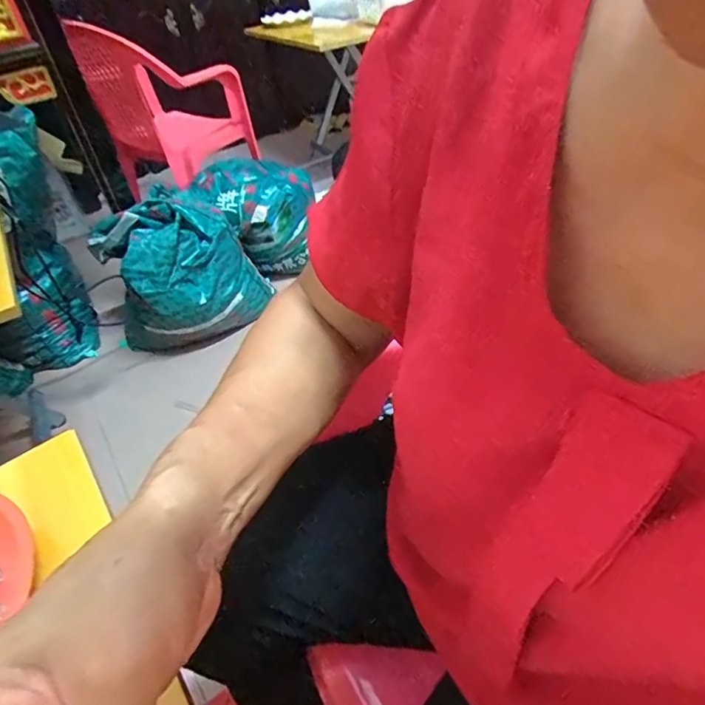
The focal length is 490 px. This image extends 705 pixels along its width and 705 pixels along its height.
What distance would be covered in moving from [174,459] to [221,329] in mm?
1024

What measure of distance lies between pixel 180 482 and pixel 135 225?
0.962 metres

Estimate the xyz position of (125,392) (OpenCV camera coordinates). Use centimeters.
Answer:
(-54.3, 9.5, 118.0)

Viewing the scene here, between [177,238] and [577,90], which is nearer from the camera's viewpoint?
[577,90]

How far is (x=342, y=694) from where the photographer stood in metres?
0.438

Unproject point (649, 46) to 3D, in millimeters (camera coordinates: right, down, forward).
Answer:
(83, -86, 138)

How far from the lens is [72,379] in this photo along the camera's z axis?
1.107 metres

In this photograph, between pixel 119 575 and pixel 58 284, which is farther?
pixel 58 284

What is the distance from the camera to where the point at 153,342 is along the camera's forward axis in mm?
1067

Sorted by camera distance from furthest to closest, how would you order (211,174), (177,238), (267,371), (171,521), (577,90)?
(211,174) > (177,238) > (267,371) > (171,521) > (577,90)

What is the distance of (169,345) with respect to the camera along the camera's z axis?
3.627ft

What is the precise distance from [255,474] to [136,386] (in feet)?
3.473

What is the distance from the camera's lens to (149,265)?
100.0 cm

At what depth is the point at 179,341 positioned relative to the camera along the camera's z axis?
1120 millimetres

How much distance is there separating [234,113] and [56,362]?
79.8 centimetres

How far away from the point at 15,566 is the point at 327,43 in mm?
1567

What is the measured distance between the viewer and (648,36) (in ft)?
0.452

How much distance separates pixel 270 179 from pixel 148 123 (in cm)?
41.5

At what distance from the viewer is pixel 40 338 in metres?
1.092

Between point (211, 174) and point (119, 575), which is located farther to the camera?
point (211, 174)

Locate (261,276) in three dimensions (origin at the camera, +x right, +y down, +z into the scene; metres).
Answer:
(-0.232, -0.194, 1.262)

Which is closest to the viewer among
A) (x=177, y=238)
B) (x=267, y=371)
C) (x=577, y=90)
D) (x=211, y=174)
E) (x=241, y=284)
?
(x=577, y=90)

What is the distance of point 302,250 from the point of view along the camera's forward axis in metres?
1.322
